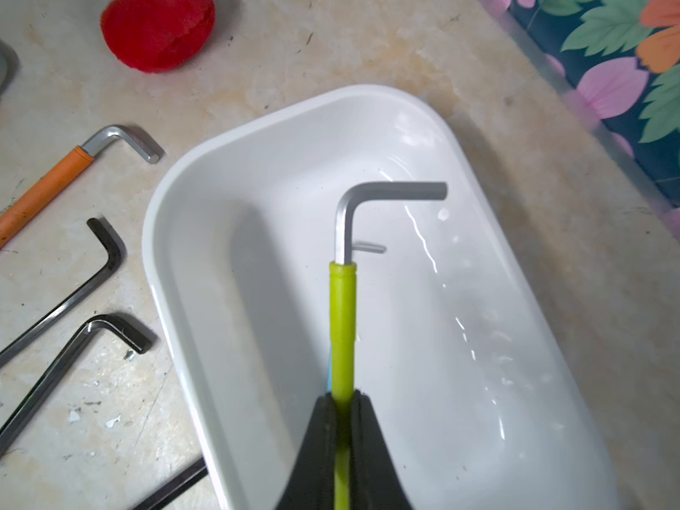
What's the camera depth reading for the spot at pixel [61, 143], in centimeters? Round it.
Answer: 20
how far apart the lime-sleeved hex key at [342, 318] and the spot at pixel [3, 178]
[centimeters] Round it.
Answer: 27
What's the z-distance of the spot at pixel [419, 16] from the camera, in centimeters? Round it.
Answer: 23
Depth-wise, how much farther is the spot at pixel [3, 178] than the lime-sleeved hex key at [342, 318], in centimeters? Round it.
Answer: 12
